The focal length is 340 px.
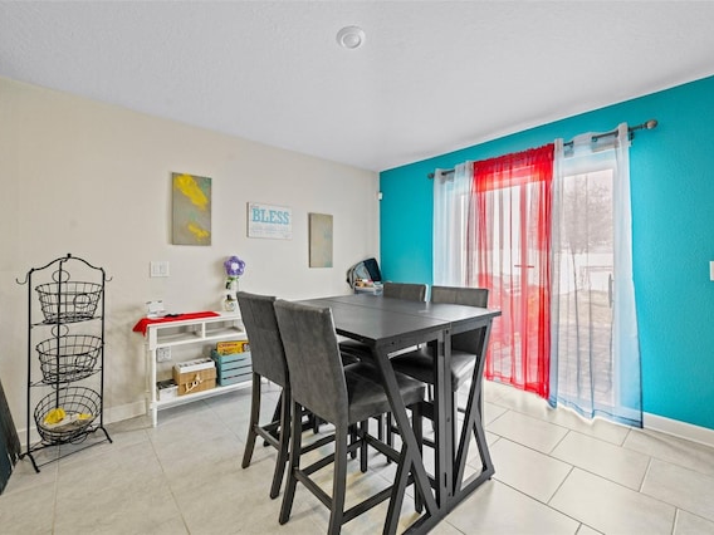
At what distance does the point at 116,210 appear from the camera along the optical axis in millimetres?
2702

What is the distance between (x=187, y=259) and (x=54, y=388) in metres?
1.25

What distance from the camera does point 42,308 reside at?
95.7 inches

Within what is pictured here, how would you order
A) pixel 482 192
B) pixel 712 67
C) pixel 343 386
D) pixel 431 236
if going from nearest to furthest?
pixel 343 386 < pixel 712 67 < pixel 482 192 < pixel 431 236

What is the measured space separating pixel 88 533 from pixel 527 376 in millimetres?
3022

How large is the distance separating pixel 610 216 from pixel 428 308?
1641 mm

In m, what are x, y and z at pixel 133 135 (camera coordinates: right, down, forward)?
(-1.74, -1.04, 2.77)

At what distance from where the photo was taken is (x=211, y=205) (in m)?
3.15

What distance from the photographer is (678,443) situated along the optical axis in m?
2.14

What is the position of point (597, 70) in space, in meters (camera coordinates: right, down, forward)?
(1.52, -1.24, 2.08)

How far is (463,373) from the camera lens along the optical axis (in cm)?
177

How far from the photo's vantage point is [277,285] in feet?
11.9

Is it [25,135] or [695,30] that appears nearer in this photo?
[695,30]

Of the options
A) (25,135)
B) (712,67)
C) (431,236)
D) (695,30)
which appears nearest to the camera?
(695,30)

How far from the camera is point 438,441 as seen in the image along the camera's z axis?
1.56 meters

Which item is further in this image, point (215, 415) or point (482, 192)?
point (482, 192)

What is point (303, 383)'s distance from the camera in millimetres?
1512

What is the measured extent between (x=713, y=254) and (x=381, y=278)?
3115mm

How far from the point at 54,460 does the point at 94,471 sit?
1.16 feet

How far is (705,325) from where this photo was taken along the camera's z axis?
7.01 feet

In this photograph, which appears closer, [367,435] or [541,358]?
[367,435]

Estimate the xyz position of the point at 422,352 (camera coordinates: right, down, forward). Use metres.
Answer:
(0.41, 0.52, 2.08)

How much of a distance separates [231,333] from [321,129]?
1.98m
